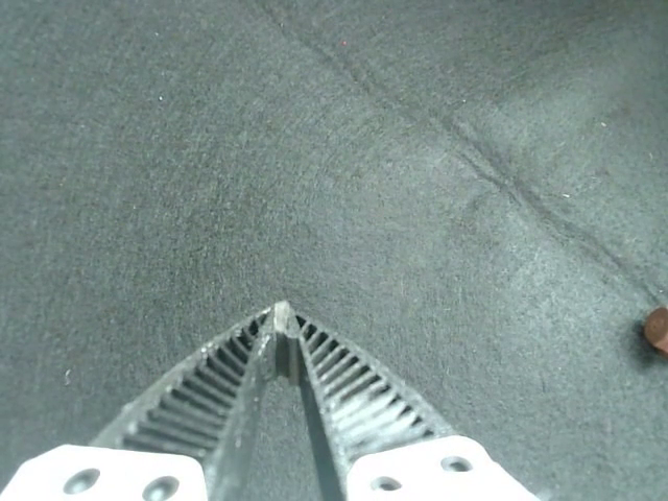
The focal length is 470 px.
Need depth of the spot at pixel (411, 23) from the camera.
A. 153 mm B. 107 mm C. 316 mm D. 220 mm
D. 220 mm
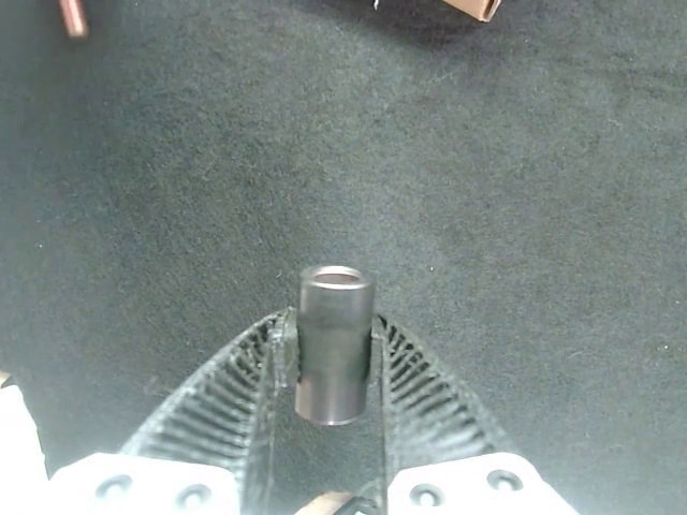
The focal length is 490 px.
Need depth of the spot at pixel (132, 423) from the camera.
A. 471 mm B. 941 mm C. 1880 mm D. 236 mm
D. 236 mm
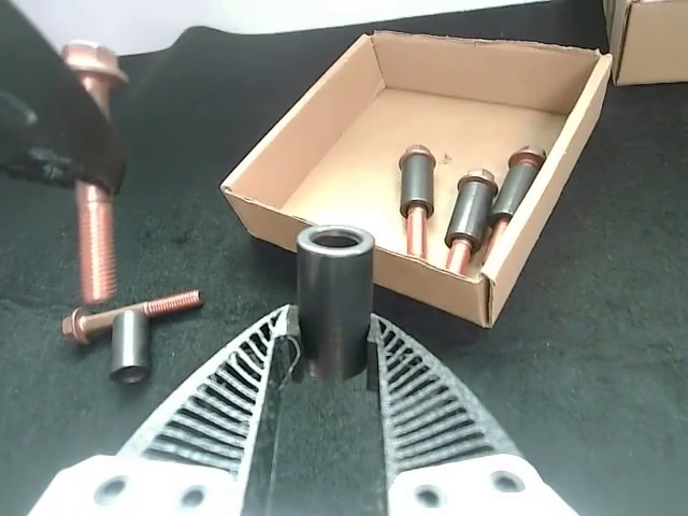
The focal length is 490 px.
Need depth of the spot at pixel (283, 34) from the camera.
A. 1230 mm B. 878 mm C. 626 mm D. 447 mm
D. 447 mm
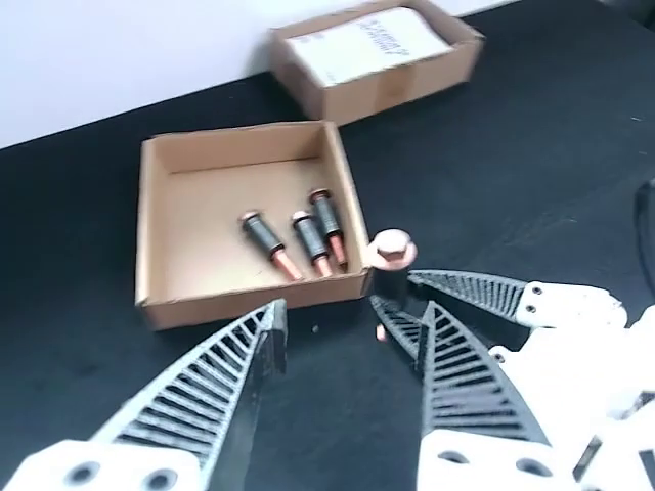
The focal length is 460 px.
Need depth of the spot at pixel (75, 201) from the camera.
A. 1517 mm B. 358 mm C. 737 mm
B. 358 mm
